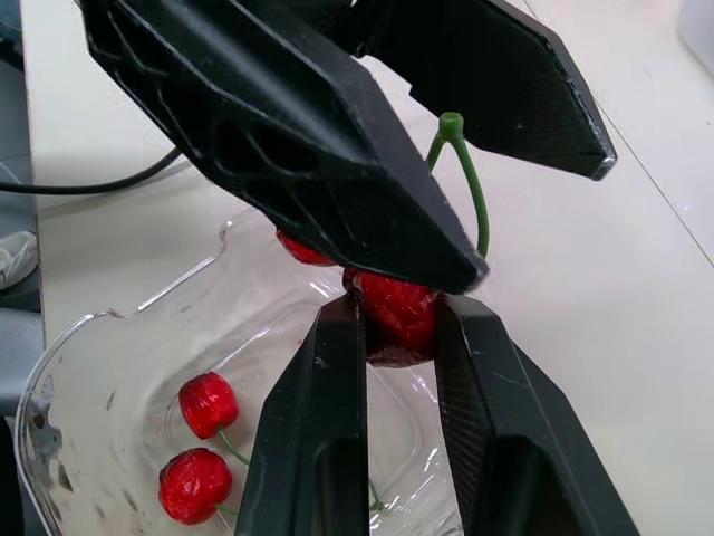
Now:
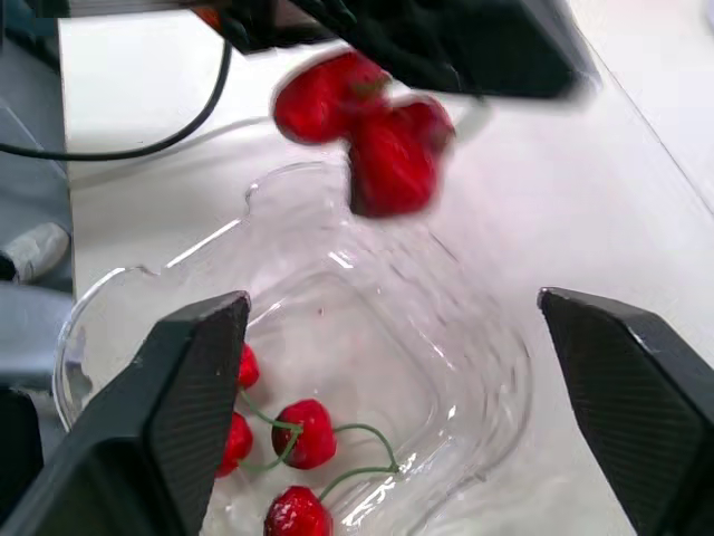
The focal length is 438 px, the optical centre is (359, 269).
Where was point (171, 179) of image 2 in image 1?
[144, 206]
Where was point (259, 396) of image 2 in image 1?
[238, 436]
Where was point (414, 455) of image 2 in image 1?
[398, 492]
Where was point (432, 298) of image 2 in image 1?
hidden
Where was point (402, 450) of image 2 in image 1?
[385, 486]
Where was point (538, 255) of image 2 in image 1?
[520, 280]
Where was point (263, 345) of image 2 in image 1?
[243, 379]
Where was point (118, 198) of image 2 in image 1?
[89, 226]
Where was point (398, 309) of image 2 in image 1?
hidden
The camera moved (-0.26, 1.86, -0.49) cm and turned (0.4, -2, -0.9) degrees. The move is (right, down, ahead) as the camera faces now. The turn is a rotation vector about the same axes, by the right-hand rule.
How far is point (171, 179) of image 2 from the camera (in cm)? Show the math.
In image 1: (144, 206)
Lens distortion: small
With the camera's turn undone = (144, 206) rotated by (-0.4, 2, 0.9) degrees = (164, 207)
Shift in y = 207 − 179 = 28 px
Pixels from centre = 207 − 269 = -62 px
Depth = (focal length × move down − pixels from centre × move ahead) / shift = (438 × 1.86 − (-62) × (-0.49)) / 28 = (814.68 − 30.38) / 28 = 784.3 / 28 = 28.0 cm
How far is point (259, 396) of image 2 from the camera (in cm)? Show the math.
In image 1: (238, 436)
Lens distortion: small
With the camera's turn undone = (238, 436) rotated by (-0.4, 2, 0.9) degrees = (251, 436)
Shift in y = 436 − 396 = 40 px
Pixels from centre = 436 − 269 = 167 px
Depth = (focal length × move down − pixels from centre × move ahead) / shift = (438 × 1.86 − 167 × (-0.49)) / 40 = (814.68 − (-81.83)) / 40 = 896.51 / 40 = 22.4 cm
